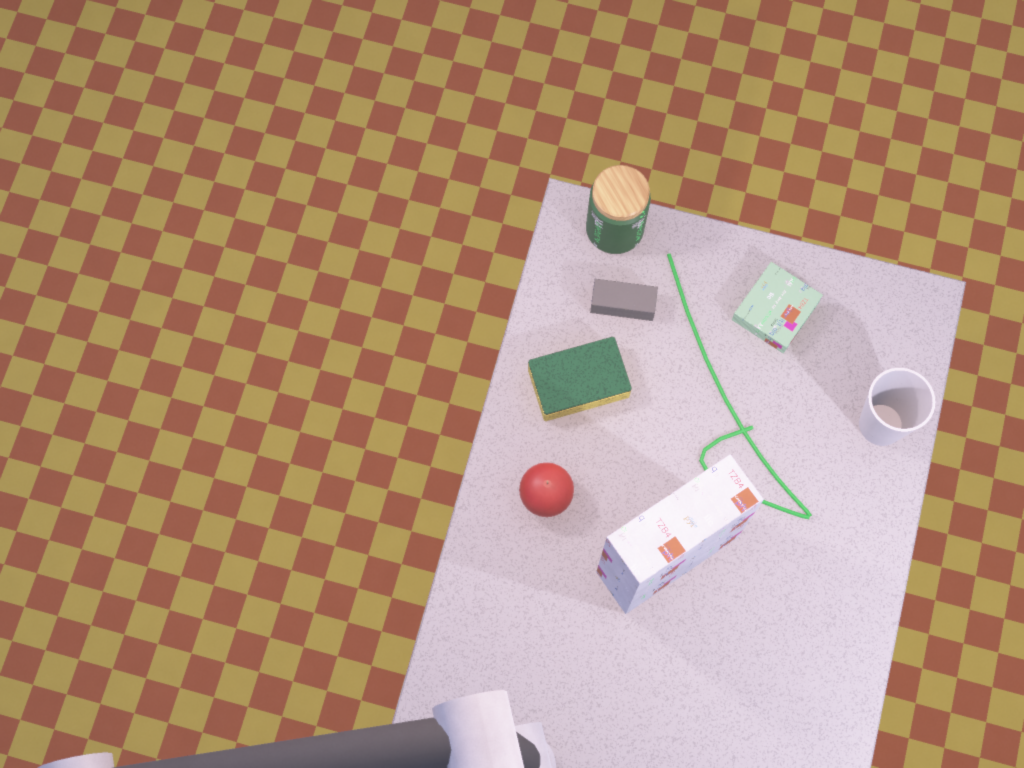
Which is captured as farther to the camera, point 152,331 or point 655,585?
point 152,331

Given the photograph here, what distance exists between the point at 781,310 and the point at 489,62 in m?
1.084

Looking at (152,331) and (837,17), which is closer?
(152,331)

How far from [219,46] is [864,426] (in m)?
1.506

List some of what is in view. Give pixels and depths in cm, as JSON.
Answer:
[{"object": "cup", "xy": [896, 406], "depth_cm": 192.8}]

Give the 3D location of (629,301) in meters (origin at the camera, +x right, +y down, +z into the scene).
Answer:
(0.147, -0.103, 1.951)

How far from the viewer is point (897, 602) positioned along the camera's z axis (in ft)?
6.133

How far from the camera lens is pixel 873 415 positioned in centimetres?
183.3

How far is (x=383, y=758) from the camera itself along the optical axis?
51.53 inches

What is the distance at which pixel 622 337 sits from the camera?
1.969 m

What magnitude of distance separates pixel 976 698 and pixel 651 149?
3.563 feet

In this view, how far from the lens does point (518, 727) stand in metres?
1.669

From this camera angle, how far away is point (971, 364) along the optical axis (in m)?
2.671

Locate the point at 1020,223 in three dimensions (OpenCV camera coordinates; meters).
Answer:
(0.896, -0.283, 2.750)

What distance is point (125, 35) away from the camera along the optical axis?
2.854 metres

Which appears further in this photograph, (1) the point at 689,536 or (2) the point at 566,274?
(2) the point at 566,274

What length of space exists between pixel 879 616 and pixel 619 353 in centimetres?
44.4

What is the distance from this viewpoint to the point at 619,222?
190.7 centimetres
